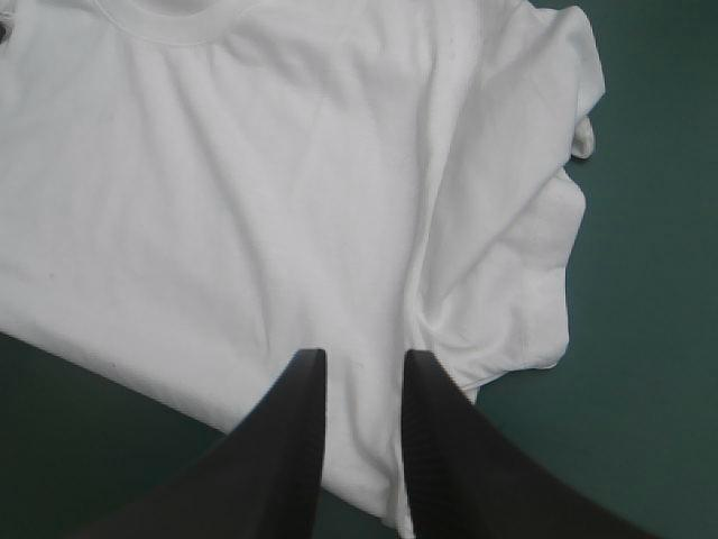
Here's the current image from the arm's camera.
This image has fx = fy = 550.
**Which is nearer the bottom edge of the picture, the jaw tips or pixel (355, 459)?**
pixel (355, 459)

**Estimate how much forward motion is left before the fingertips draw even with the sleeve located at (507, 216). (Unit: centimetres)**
approx. 19.1 cm

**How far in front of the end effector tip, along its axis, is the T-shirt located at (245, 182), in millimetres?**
approx. 230 mm

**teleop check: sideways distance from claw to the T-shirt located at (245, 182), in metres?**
left 0.072 m

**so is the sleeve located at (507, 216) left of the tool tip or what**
no

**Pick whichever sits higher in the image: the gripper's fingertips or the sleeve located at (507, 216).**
the sleeve located at (507, 216)

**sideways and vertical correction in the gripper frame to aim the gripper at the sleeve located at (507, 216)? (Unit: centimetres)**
right 8.1 cm, down 2.2 cm

